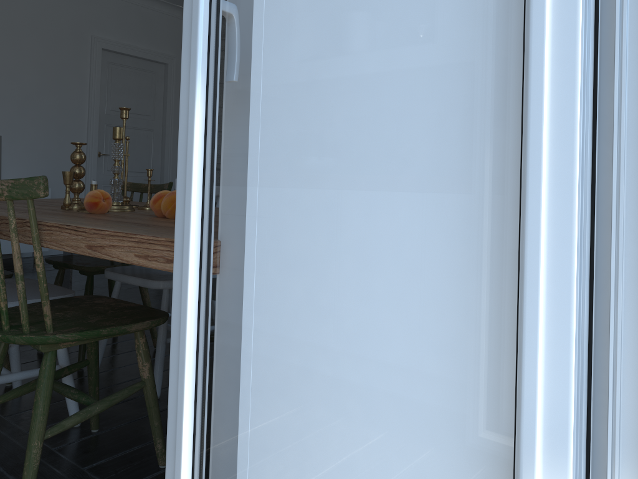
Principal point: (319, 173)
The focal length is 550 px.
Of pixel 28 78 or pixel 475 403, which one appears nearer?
pixel 28 78

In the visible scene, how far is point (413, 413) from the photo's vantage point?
15.3 metres

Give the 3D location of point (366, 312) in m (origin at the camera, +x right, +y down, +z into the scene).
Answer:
(1.40, 4.06, 16.16)

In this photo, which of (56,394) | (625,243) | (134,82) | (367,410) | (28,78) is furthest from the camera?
(367,410)

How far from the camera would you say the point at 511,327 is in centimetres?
1584

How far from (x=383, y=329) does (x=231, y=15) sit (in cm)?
993

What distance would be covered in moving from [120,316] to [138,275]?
702mm

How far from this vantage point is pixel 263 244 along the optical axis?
15852mm

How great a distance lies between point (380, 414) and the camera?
1522 cm

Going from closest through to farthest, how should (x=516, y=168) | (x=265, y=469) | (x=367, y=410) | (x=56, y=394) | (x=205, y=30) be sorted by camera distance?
1. (x=205, y=30)
2. (x=56, y=394)
3. (x=265, y=469)
4. (x=367, y=410)
5. (x=516, y=168)

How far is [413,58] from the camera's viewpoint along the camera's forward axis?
16570mm

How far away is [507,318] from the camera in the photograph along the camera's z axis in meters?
15.9

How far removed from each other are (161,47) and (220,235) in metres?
8.99

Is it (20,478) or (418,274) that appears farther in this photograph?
(418,274)

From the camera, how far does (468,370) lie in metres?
15.6

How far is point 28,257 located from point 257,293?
33.4 ft

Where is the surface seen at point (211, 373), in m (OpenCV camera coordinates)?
(-2.79, 5.17, 14.24)

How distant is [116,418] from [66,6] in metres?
5.35

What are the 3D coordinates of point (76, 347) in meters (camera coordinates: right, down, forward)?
(-1.19, 0.85, 2.69)

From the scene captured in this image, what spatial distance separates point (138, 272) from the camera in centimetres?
231

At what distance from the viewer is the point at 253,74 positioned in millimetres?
15760

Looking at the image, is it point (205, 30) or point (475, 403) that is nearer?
point (205, 30)

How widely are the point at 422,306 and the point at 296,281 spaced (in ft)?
12.5
